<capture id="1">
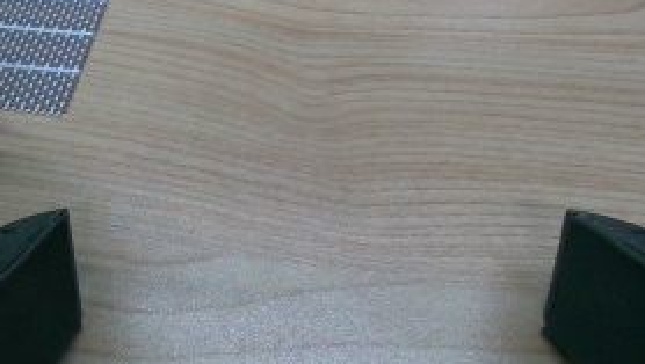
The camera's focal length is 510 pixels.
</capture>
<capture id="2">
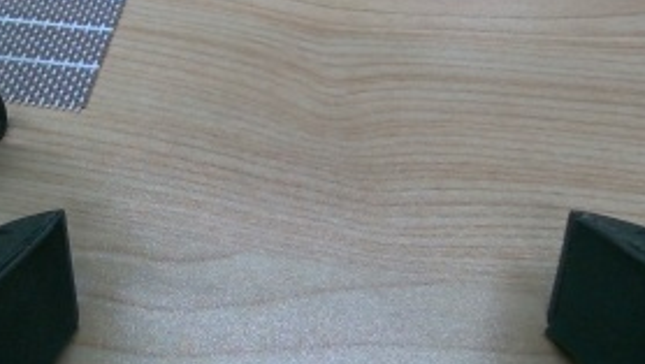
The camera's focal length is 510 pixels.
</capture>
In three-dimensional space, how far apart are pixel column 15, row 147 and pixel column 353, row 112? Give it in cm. 7.8
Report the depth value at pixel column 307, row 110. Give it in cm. 12.0
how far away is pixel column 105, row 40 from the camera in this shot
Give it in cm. 12.4
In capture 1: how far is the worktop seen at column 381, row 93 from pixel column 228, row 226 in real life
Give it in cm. 5.0
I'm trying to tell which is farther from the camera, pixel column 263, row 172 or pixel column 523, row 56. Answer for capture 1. pixel column 523, row 56
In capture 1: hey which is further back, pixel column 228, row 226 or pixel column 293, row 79 pixel column 293, row 79
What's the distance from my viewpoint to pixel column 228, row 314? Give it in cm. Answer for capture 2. 9.6
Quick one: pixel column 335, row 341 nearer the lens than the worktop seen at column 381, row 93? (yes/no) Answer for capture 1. yes
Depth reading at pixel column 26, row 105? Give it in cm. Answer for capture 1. 11.3
